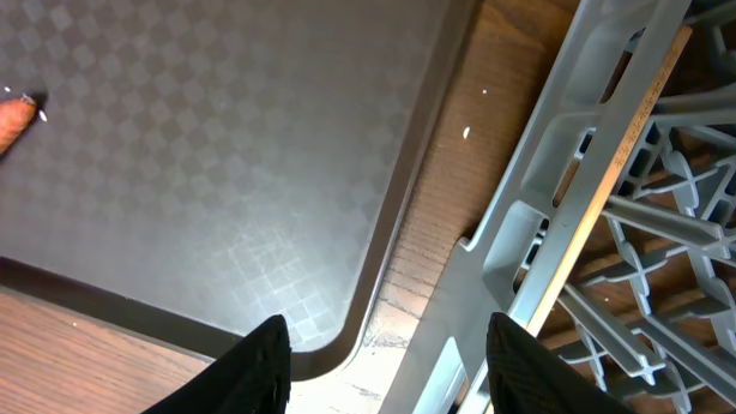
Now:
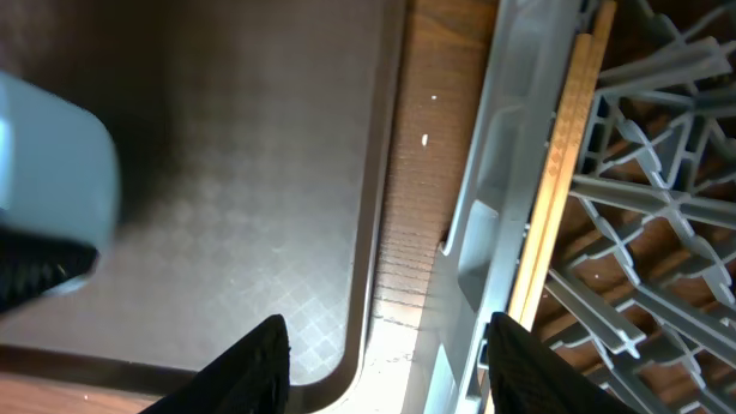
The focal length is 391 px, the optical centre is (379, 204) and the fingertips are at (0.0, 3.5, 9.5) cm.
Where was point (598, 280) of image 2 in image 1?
[607, 303]
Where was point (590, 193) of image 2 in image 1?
[625, 216]
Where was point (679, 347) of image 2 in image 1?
[675, 383]
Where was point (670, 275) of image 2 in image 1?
[680, 312]
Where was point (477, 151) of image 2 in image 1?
[524, 153]
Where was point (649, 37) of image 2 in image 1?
[715, 72]
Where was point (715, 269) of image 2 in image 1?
[727, 314]
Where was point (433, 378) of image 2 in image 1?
[435, 368]
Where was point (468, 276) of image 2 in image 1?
[493, 275]
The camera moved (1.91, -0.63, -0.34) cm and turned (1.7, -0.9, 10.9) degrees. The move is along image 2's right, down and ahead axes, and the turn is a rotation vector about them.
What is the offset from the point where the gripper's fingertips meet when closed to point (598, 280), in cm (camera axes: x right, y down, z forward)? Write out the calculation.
Match in image 1: (607, 303)
Lens distortion: small
Corrected for the turn = (607, 303) rotated by (-1.7, 0.9, -10.9) degrees = (633, 270)
Shift in x = 633 - 598 = 35 px
Pixels from centre = 633 - 379 = 254 px
Depth = (focal length × move right - pixels from centre × move ahead) / shift = (391 × 1.91 - 254 × (-0.34)) / 35 = (746.81 - (-86.36)) / 35 = 833.17 / 35 = 23.8 cm
Right of the camera ≈ 13.5 cm
Down from the camera ≈ 4.6 cm
From the fingertips = (right, down, depth) - fingertips = (13.5, 4.6, 23.8) - (0.0, 3.5, 9.5) = (13.5, 1.1, 14.3) cm
Is that point where the fingertips would close? no
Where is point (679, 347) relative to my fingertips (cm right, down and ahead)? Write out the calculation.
Match in image 1: (675, 383)
Lens distortion: small
Corrected for the turn = (675, 383) rotated by (-1.7, 0.9, -10.9) degrees = (719, 338)
Shift in x = 719 - 679 = 40 px
Pixels from centre = 719 - 379 = 340 px
Depth = (focal length × move right - pixels from centre × move ahead) / shift = (391 × 1.91 - 340 × (-0.34)) / 40 = (746.81 - (-115.6)) / 40 = 862.41 / 40 = 21.6 cm
Right of the camera ≈ 16.8 cm
Down from the camera ≈ 8.0 cm
From the fingertips = (right, down, depth) - fingertips = (16.8, 8.0, 21.6) - (0.0, 3.5, 9.5) = (16.8, 4.5, 12.1) cm
Is that point where the fingertips would close? no
